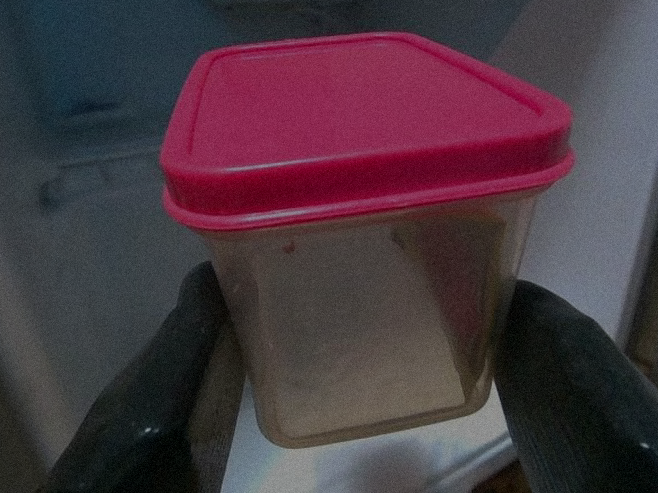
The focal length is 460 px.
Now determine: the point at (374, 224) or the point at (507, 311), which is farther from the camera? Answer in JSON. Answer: {"result": "point at (507, 311)"}
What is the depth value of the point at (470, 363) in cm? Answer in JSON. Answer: {"result_cm": 9.4}
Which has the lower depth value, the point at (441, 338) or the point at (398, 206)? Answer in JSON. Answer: {"result": "point at (398, 206)"}
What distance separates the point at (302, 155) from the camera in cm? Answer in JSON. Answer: {"result_cm": 6.3}
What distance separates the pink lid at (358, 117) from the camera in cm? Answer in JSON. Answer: {"result_cm": 7.6}
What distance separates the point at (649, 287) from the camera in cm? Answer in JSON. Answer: {"result_cm": 31.1}
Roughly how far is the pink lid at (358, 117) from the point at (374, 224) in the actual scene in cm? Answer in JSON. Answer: {"result_cm": 2.1}
